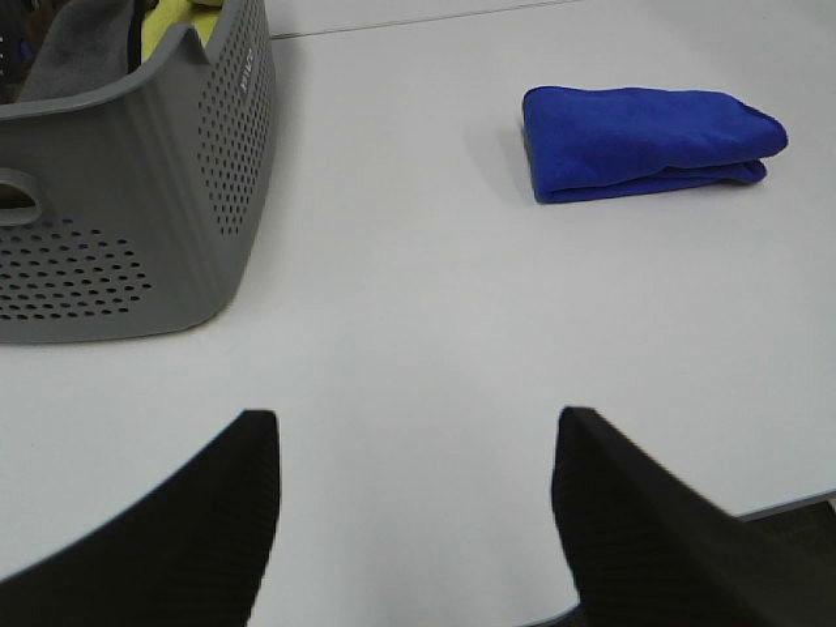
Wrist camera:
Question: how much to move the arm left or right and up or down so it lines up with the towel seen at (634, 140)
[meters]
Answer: right: 0.170 m; up: 0.001 m

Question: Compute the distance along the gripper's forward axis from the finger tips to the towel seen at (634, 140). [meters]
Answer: about 0.390 m

